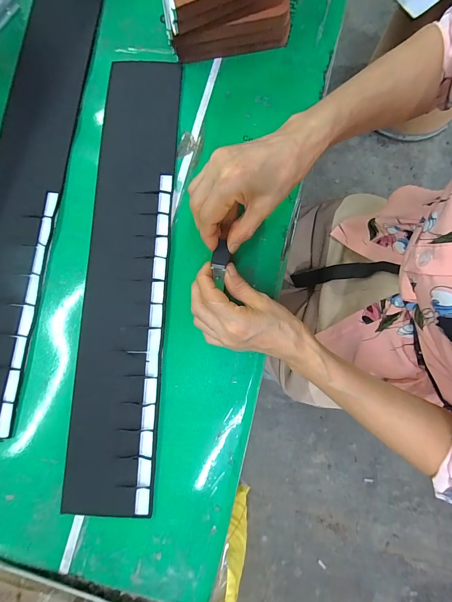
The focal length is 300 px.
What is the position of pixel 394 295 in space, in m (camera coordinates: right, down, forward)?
(0.200, -0.007, 0.352)

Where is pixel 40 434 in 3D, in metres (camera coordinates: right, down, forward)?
(-0.207, 0.149, 0.330)

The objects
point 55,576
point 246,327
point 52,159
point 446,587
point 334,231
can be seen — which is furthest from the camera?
point 446,587

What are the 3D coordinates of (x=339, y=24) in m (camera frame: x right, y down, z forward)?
(0.164, -0.399, 0.428)

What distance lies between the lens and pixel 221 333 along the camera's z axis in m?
0.276

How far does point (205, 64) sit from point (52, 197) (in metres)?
0.280

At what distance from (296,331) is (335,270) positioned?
19.6 centimetres

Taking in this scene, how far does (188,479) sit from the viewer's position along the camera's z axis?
1.056 ft

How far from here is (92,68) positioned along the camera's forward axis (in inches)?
16.34

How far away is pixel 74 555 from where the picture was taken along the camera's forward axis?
0.311m

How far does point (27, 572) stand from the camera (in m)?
0.310

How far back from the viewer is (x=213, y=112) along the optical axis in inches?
15.57

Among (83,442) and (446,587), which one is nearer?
(83,442)

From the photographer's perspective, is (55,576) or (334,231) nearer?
(55,576)

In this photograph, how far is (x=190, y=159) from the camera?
1.272ft

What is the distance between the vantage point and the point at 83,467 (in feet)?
1.048

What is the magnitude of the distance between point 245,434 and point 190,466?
0.069 m

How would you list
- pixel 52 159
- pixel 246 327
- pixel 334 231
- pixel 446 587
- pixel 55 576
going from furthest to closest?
pixel 446 587 > pixel 334 231 > pixel 52 159 > pixel 55 576 > pixel 246 327

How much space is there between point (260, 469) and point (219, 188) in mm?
950

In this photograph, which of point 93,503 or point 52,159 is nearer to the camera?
point 93,503

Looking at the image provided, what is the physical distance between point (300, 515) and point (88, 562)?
834mm

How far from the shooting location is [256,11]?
14.55 inches

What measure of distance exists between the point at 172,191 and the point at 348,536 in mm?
1110
